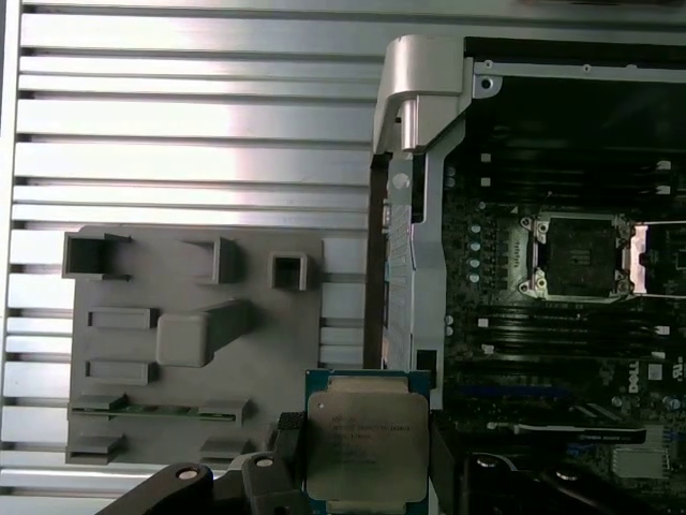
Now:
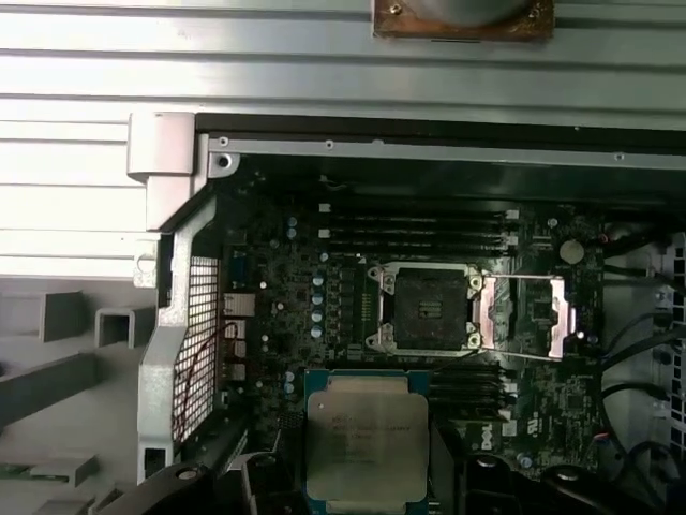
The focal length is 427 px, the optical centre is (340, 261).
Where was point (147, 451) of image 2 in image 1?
[418, 352]
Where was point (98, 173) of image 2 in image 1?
[250, 127]
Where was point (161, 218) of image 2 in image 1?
[429, 135]
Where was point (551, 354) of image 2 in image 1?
out of view
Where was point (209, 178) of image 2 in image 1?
[473, 99]
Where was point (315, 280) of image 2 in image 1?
[473, 228]
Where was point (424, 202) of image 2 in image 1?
[574, 155]
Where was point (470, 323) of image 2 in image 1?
[618, 271]
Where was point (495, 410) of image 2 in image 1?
[647, 352]
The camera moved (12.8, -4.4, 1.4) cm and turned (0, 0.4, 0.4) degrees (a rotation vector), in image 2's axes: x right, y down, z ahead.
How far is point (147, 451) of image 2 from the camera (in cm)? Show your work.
In image 1: (418, 352)
Lens distortion: small
Without the rotation = (418, 352) rotated by (0, -0.4, -0.4) degrees = (416, 351)
Parallax in x = 416 - 147 = 269 px
Pixels from centre = 416 - 340 = 76 px
Depth = (focal length · move right - pixels from centre · move ahead) / parallax = (427 · 12.8 - 76 · 1.4) / 269 = (5465.6 - 106.4) / 269 = 5359.2 / 269 = 19.9 cm
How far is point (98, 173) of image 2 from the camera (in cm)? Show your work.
In image 1: (250, 127)
Lens distortion: small
Without the rotation = (250, 127) rotated by (0, -0.4, -0.4) degrees = (246, 127)
Parallax in x = 246 - 98 = 148 px
Pixels from centre = 246 - 340 = -94 px
Depth = (focal length · move right - pixels from centre · move ahead) / parallax = (427 · 12.8 - (-94) · 1.4) / 148 = (5465.6 - (-131.6)) / 148 = 5597.2 / 148 = 37.8 cm
